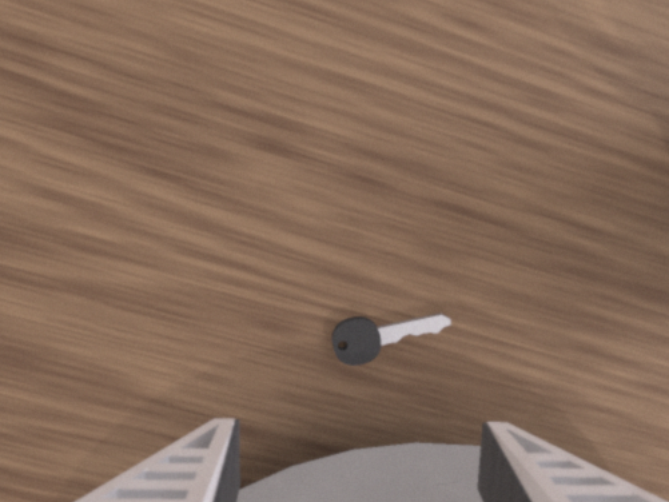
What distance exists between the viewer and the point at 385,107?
0.227 m

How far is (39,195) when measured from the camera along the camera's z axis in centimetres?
22.2

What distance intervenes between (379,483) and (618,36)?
0.184 m

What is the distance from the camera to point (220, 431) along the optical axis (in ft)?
0.381

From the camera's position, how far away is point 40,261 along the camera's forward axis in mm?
227

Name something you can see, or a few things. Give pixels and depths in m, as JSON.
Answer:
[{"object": "key", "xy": [374, 335], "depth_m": 0.242}]

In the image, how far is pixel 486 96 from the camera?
0.752 ft

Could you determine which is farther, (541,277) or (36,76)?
(541,277)

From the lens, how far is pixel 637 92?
23.4cm

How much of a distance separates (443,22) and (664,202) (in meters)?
0.108

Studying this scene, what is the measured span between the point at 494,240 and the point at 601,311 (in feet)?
0.175

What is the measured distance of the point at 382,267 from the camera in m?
0.240

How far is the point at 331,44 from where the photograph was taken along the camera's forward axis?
0.723 feet

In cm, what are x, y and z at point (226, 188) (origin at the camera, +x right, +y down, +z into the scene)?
(-3.9, -2.2, 22.8)

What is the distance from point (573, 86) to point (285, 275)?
0.124 m

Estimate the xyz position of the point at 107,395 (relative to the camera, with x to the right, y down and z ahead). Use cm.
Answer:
(-8.6, 5.5, 24.0)
